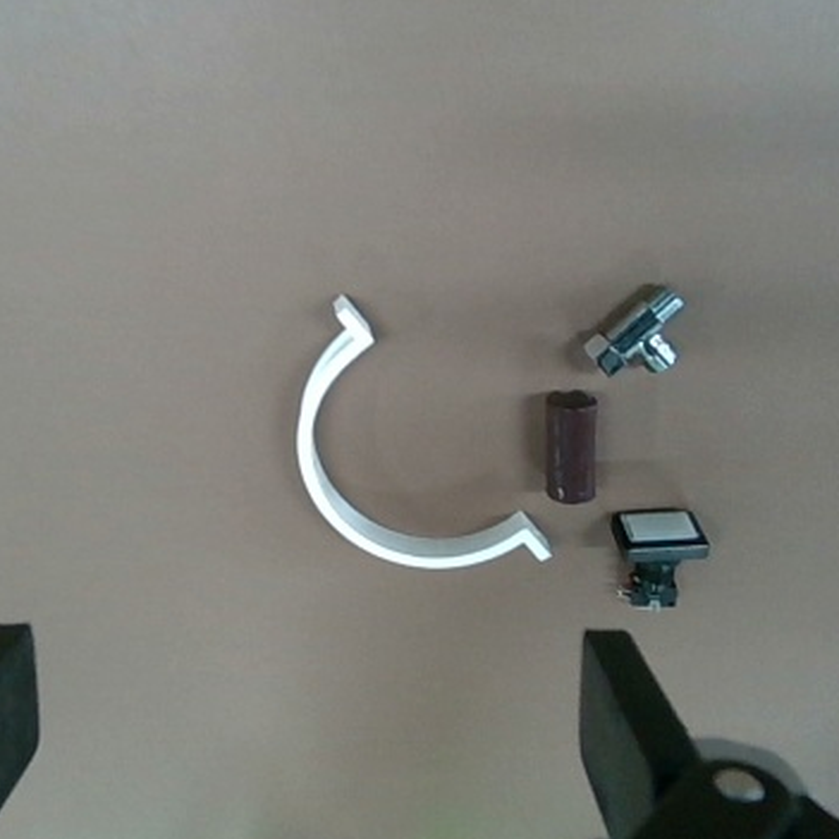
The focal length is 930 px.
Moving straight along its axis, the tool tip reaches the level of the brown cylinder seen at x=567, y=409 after 14.3 in.
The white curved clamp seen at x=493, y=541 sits 16.2 in from the gripper's fingertips.
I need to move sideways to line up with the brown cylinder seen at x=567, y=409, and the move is 4.9 in right.
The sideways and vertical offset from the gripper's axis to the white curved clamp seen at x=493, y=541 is 3.4 in right and 3.9 in down.
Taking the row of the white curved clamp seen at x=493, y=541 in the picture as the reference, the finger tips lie below it.
